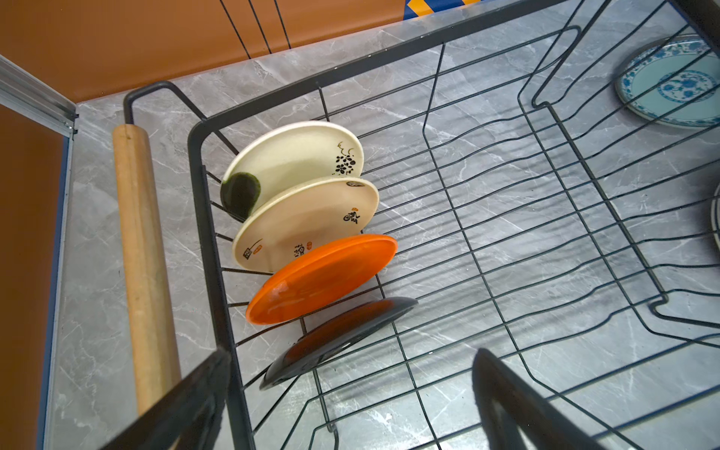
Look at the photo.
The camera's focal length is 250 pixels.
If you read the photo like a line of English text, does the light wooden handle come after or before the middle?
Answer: before
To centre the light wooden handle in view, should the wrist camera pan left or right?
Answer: left
